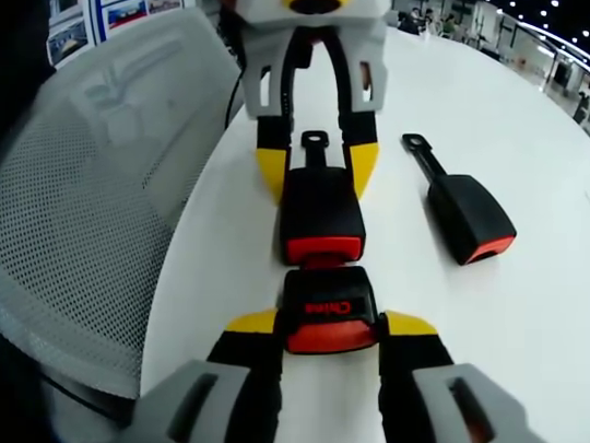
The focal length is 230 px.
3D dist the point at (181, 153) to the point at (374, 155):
20.0 centimetres.
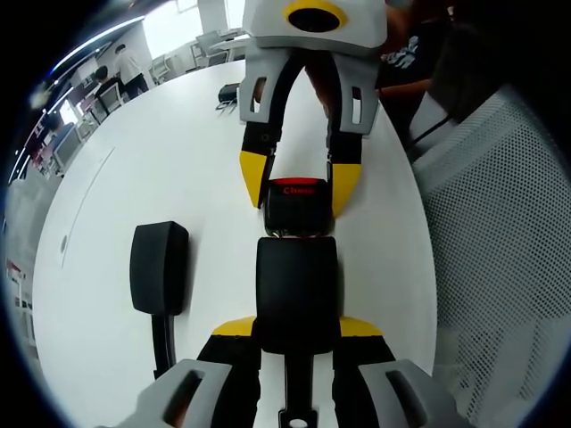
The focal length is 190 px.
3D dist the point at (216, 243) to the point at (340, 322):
11.1 centimetres.
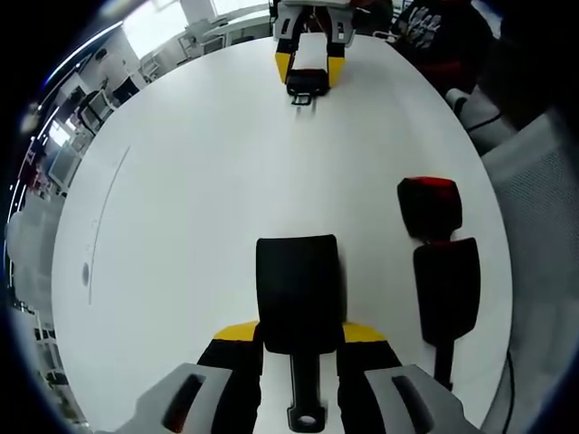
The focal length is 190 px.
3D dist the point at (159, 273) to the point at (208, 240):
6.7 centimetres.
